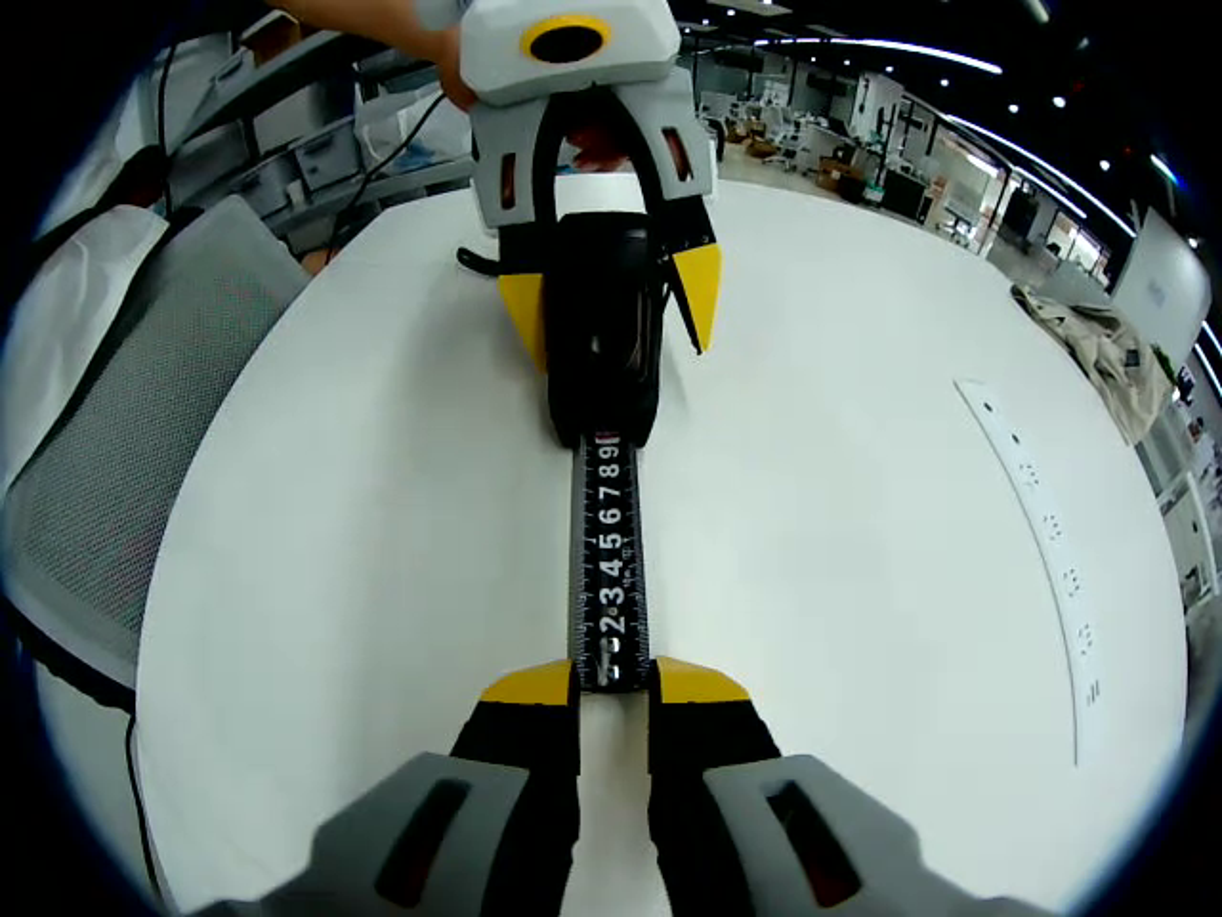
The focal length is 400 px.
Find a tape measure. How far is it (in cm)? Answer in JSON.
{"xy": [608, 648], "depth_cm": 11.7}
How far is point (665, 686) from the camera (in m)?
0.087
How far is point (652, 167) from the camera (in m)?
0.128
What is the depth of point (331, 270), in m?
0.317
